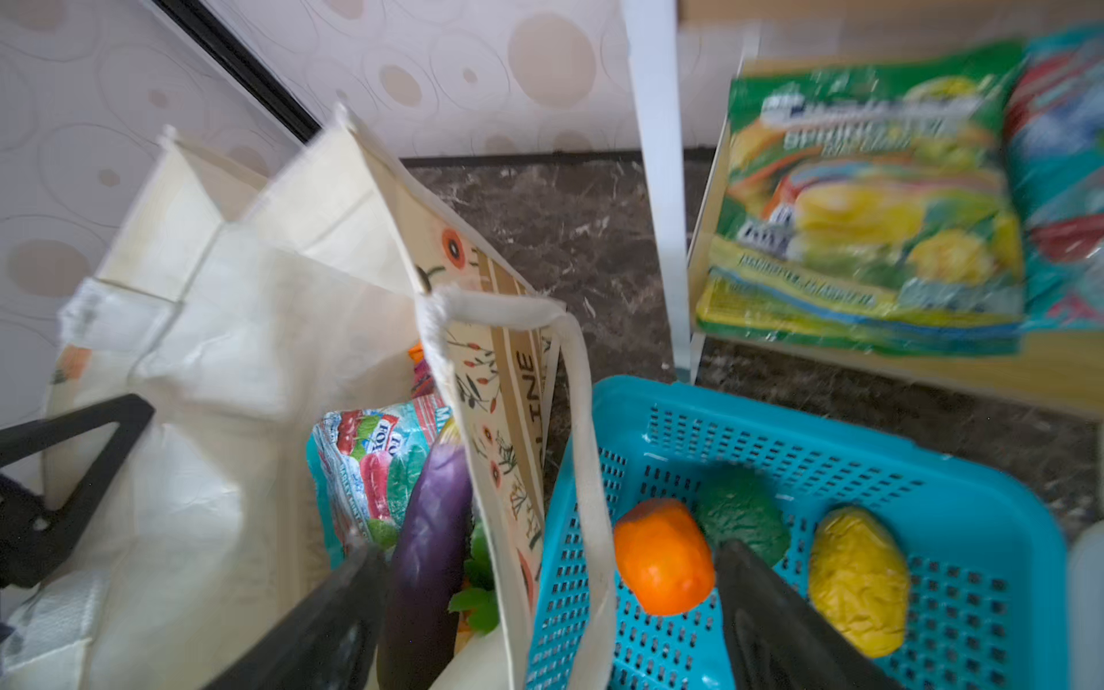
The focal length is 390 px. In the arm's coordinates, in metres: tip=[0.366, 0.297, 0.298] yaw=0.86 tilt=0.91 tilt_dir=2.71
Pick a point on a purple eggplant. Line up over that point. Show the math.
Purple eggplant: at (427, 559)
Going straight down, the gripper lands at: (646, 530)
Offset right in the image ≈ -0.119 m
Offset up in the image ≈ -0.013 m
Image right, in the arm's axes = (cos(yaw), sin(yaw)) = (cos(0.86), sin(0.86)) = (0.652, 0.758)
Image up, in the arm's axes = (-sin(yaw), cos(yaw)) = (-0.758, 0.652)
Move = offset right · image right + offset up · image up = -0.119 · (0.652, 0.758) + (-0.013) · (-0.758, 0.652) = (-0.068, -0.099) m
New position = tip + move = (0.366, 0.297) + (-0.068, -0.099) = (0.298, 0.198) m
Distance to move = √((-0.068)² + (-0.099)²) = 0.120 m
Lined up already (within 0.02 m)? 0.120 ≥ 0.02, so no
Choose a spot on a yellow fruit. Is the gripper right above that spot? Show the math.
Yellow fruit: at (857, 562)
Going straight down, the gripper lands at: (646, 530)
Offset right in the image ≈ 0.133 m
Offset up in the image ≈ -0.018 m
Image right, in the arm's axes = (cos(yaw), sin(yaw)) = (cos(0.86), sin(0.86)) = (0.652, 0.758)
Image up, in the arm's axes = (-sin(yaw), cos(yaw)) = (-0.758, 0.652)
Move = offset right · image right + offset up · image up = 0.133 · (0.652, 0.758) + (-0.018) · (-0.758, 0.652) = (0.100, 0.089) m
New position = tip + move = (0.366, 0.297) + (0.100, 0.089) = (0.466, 0.386) m
Distance to move = √(0.100² + 0.089²) = 0.134 m
Lined up (within 0.02 m)? 0.134 ≥ 0.02, so no
